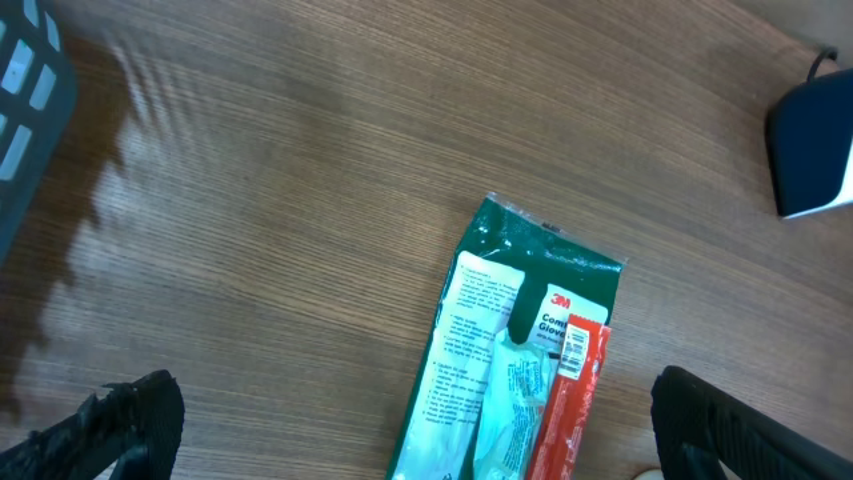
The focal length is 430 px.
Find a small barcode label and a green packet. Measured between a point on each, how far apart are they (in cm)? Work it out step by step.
Small barcode label: at (576, 346), depth: about 27.9 cm
Green packet: at (528, 279), depth: about 31.3 cm
Offset across the image: about 4.6 cm
Depth offset = 31.3 - 27.9 = 3.4 cm
Distance = sqrt(offset across the image^2 + depth offset^2) = sqrt(4.6^2 + 3.4^2) = 5.7 cm
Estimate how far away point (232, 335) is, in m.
0.269
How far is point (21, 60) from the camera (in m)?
0.188
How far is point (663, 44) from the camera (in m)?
0.378
